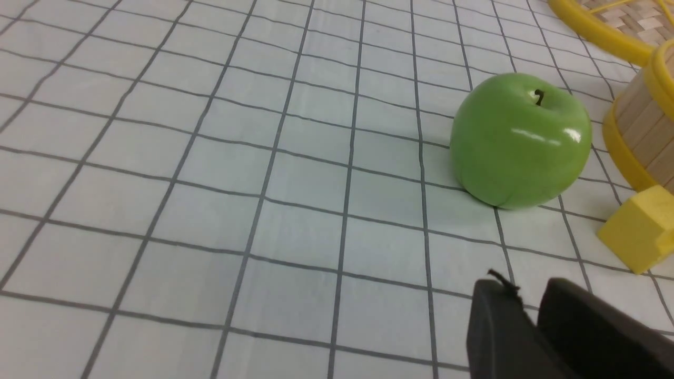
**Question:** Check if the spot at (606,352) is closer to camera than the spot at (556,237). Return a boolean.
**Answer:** true

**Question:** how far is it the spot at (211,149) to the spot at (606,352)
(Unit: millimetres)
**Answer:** 241

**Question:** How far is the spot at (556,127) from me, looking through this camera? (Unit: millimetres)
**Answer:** 259

